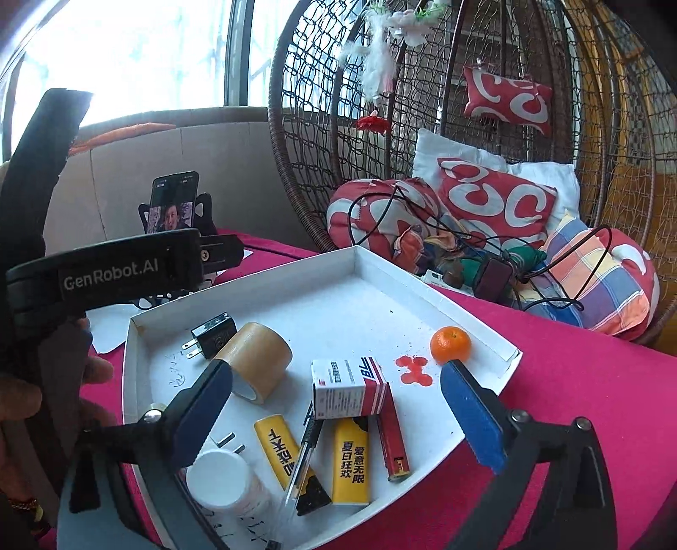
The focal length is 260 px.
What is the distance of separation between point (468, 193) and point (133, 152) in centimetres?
77.8

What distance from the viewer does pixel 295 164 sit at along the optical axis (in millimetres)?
454

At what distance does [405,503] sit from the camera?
0.126 m

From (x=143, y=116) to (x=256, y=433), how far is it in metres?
0.555

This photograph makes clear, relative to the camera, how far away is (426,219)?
0.518 metres

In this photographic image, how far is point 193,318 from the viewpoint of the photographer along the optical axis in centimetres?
25.8

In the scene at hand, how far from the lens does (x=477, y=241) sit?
1.972 feet

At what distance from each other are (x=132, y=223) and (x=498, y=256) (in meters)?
0.621

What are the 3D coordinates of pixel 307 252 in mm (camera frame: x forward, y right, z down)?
(420, -46, -55)

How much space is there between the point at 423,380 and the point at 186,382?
0.219 m

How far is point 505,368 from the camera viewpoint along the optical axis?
0.199 meters

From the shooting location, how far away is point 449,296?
329 millimetres

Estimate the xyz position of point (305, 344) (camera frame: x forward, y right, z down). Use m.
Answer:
(0.254, -0.030, 0.058)

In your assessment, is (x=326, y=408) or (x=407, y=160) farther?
(x=407, y=160)

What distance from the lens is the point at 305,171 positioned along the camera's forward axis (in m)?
0.481

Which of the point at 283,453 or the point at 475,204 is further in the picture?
the point at 475,204

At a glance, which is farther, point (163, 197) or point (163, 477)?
point (163, 197)

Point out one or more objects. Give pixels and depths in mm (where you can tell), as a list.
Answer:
- clear pen (303,457)
- red lighter (394,436): 158 mm
- shallow white cardboard tray (427,292): 274 mm
